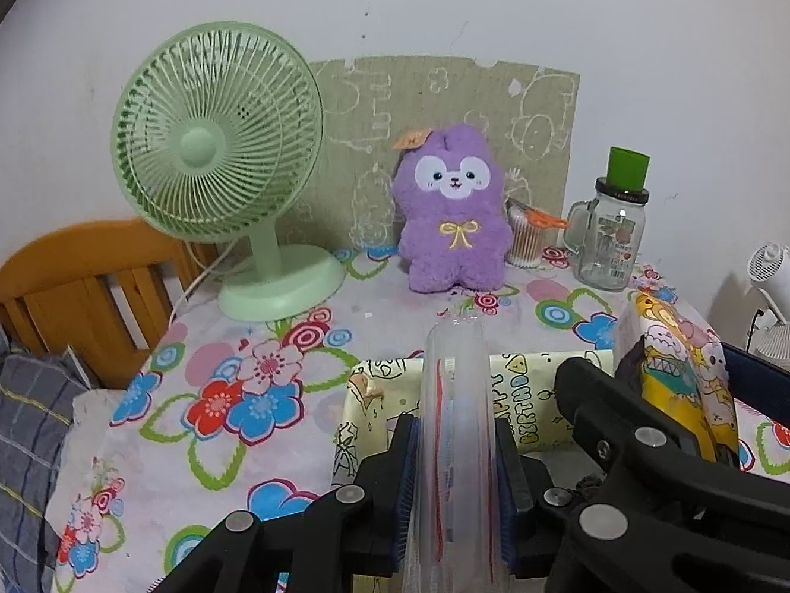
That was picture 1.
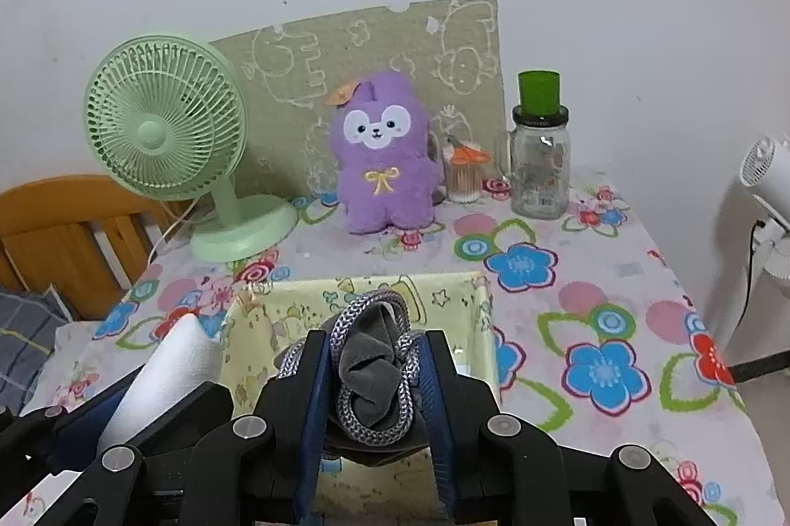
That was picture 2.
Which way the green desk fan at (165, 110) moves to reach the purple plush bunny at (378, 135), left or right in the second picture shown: right.
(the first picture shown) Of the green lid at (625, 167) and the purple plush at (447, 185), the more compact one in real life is the green lid.
